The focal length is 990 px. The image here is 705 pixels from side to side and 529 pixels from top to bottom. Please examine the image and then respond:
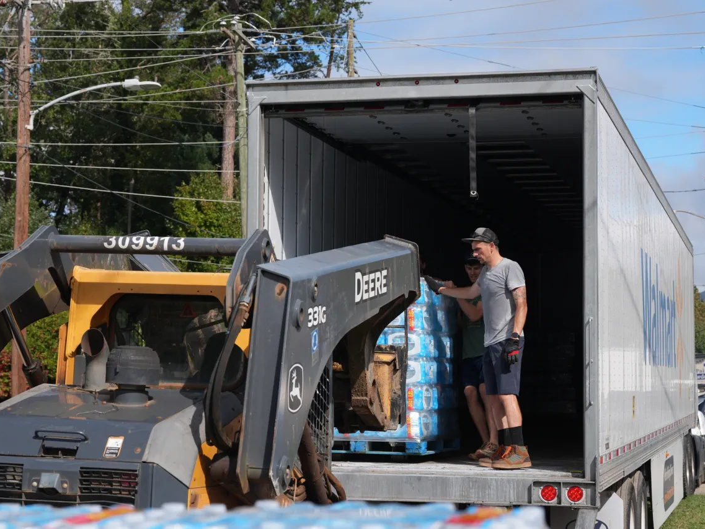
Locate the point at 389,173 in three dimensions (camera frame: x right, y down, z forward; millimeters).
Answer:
(426, -1038, 11387)

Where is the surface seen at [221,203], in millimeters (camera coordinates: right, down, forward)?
(-4301, -2018, 32592)

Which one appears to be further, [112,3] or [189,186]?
[112,3]

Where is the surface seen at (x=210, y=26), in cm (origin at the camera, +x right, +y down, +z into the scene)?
(-518, -868, 3615)

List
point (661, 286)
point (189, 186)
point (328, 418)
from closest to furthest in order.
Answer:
1. point (328, 418)
2. point (661, 286)
3. point (189, 186)

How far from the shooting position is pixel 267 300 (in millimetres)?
4505

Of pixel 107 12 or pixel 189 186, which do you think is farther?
pixel 107 12

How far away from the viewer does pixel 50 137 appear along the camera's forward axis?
43.8m

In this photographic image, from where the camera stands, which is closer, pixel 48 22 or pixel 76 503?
pixel 76 503

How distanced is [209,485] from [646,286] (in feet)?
19.8

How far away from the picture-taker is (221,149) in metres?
40.3

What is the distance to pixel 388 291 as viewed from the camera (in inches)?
231

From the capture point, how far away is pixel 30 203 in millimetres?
38591

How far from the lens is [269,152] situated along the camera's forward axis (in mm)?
7702

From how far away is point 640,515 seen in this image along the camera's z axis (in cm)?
940

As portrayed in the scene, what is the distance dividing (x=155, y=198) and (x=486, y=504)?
120ft

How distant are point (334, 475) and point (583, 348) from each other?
1.89 meters

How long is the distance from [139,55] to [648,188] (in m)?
32.7

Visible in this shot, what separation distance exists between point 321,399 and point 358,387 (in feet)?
1.72

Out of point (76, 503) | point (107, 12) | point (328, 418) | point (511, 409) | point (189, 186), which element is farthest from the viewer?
point (107, 12)

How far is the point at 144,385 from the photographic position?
523 centimetres

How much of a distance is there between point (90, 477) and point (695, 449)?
14.4 metres

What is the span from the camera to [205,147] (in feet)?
131
